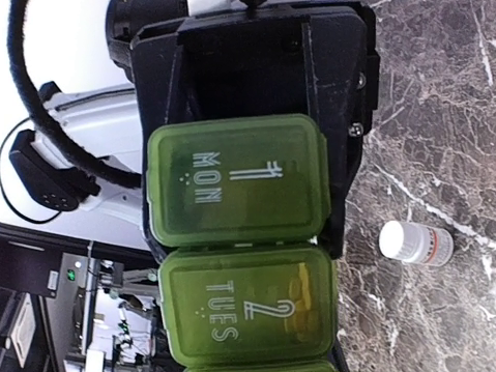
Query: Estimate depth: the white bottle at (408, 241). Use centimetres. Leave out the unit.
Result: 24.8
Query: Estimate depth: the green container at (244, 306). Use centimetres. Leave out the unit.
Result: 7.9
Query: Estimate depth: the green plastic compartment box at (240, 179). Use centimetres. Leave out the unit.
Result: 7.8
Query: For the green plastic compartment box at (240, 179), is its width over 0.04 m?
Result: no
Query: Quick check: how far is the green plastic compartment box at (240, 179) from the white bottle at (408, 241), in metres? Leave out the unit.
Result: 0.207
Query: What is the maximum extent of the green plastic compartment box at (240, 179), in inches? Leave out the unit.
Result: 1.6
